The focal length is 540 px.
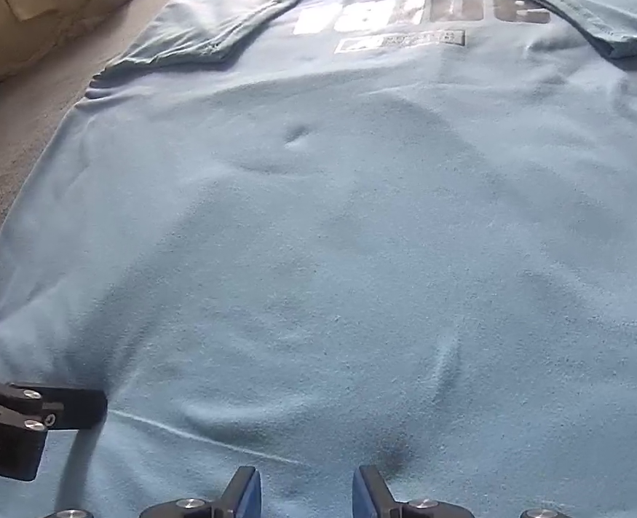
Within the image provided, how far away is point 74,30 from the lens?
0.57 metres

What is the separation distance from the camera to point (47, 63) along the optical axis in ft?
1.78

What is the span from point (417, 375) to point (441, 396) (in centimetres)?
1.2

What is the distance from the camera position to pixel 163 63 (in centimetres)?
40.2

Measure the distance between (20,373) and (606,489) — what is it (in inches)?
10.57

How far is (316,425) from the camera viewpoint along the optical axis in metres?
0.19

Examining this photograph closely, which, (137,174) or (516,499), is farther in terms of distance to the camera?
(137,174)

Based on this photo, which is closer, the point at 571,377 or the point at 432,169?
the point at 571,377

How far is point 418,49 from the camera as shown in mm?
324

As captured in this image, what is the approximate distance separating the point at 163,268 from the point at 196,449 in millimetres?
98

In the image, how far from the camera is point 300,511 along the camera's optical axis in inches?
6.81

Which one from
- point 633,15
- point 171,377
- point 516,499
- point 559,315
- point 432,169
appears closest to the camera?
point 516,499

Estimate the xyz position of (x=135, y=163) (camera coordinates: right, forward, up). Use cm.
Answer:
(-11.4, 32.8, 6.3)

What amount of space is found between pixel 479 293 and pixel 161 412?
5.39 inches

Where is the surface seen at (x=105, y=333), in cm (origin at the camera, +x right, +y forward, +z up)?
(-10.2, 24.6, -3.3)

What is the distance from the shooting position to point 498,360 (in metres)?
0.19

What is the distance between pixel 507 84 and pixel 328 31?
0.14m

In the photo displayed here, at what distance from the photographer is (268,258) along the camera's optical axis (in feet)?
0.81

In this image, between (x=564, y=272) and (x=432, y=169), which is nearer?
(x=564, y=272)

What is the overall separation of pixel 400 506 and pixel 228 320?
147mm

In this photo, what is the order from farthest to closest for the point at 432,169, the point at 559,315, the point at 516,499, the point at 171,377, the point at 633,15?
the point at 633,15 → the point at 432,169 → the point at 171,377 → the point at 559,315 → the point at 516,499

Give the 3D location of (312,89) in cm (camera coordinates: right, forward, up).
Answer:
(-0.3, 32.3, 10.4)

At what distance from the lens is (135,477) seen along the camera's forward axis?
0.20 m
